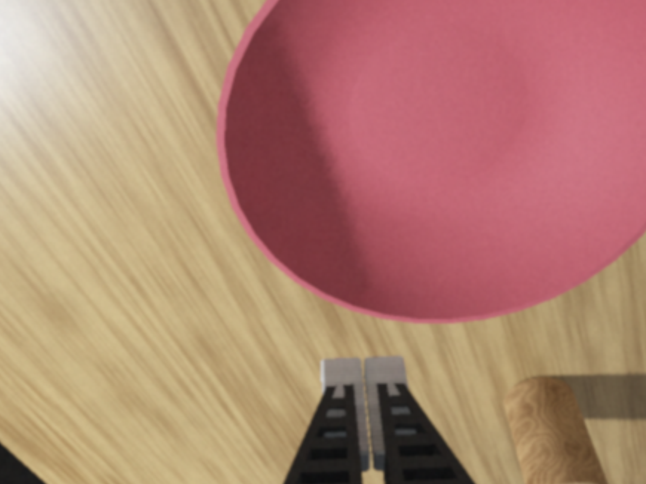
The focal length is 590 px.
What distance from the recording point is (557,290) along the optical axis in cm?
25.8

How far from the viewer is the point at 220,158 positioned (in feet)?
0.727

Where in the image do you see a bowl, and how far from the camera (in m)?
(461, 110), 0.247 m

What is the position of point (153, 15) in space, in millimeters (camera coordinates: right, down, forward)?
(-69, -92, 229)

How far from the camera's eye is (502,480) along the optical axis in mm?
426

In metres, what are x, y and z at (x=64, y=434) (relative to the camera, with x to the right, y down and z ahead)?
(-0.175, 0.128, 0.410)

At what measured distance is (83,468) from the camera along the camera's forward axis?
17.13 inches

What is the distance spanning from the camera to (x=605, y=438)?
392 millimetres

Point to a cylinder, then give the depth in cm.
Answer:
(557, 453), 31.9 cm

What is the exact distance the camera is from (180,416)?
0.394 metres

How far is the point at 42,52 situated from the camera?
0.790 ft

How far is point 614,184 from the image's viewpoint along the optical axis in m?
0.242
